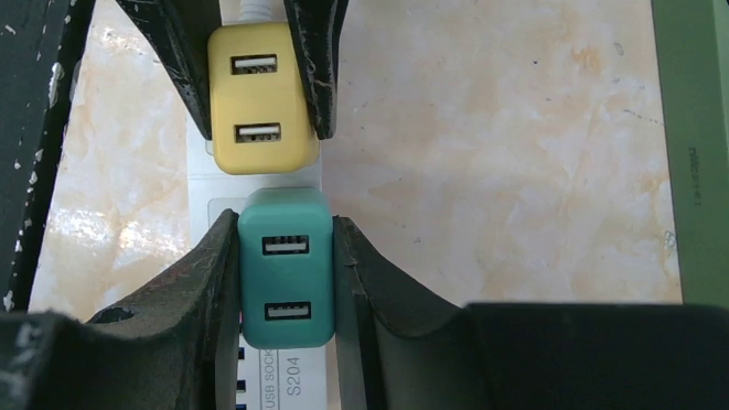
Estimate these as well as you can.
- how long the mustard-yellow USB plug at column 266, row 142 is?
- approximately 0.039 m
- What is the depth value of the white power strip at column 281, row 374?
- approximately 0.173 m
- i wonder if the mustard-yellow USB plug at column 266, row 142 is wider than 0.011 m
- yes
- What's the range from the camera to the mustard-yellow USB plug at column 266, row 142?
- approximately 0.124 m
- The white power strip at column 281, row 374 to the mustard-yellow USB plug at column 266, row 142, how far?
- approximately 0.096 m
